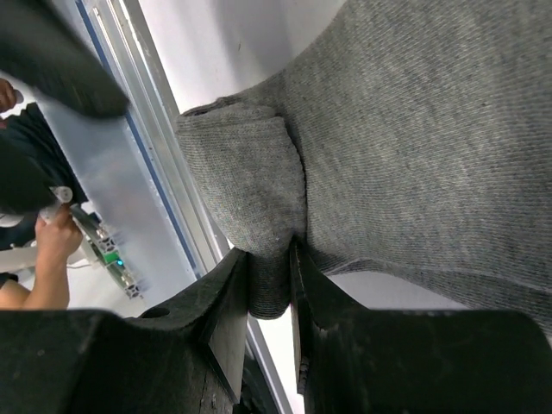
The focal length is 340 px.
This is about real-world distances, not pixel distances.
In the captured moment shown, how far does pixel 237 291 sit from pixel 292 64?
3.05 inches

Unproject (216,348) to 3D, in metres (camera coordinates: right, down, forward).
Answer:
(-0.015, 0.031, 0.074)

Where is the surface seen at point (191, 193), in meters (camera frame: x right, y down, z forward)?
(-0.065, -0.008, 0.241)

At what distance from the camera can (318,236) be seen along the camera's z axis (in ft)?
0.450

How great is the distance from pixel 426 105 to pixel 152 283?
0.543 metres

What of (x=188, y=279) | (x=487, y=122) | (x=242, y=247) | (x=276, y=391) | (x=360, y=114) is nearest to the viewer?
(x=487, y=122)

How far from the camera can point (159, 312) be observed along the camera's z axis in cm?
7.3

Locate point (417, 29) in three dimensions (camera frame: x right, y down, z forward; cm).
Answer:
(3.2, -4.2, 8.0)

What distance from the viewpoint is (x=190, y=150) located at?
118mm

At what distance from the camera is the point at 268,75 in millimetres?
127

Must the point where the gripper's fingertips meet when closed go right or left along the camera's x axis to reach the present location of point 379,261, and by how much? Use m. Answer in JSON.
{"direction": "right", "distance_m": 0.040}

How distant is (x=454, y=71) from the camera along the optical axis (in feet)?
0.258

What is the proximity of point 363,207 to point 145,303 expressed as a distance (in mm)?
757

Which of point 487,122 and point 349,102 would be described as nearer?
point 487,122

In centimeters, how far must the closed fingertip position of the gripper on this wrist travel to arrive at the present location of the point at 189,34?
10.3

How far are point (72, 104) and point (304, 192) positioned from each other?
85mm

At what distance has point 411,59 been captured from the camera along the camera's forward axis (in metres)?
0.085

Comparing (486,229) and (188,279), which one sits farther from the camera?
(188,279)

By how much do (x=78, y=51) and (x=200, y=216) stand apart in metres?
0.181

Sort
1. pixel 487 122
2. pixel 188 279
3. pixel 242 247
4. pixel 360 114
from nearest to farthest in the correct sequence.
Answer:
pixel 487 122 < pixel 360 114 < pixel 242 247 < pixel 188 279

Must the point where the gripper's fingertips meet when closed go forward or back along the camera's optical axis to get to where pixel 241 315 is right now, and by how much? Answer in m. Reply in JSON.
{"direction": "back", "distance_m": 0.036}

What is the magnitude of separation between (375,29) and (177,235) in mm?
249

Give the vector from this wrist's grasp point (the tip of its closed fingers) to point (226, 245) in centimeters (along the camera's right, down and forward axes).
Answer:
(-3.6, 1.1, 9.8)

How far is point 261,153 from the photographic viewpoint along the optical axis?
0.122 meters

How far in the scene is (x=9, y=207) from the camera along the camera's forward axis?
0.084m

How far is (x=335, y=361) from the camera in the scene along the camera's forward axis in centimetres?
4.2

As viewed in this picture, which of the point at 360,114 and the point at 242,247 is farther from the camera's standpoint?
the point at 242,247
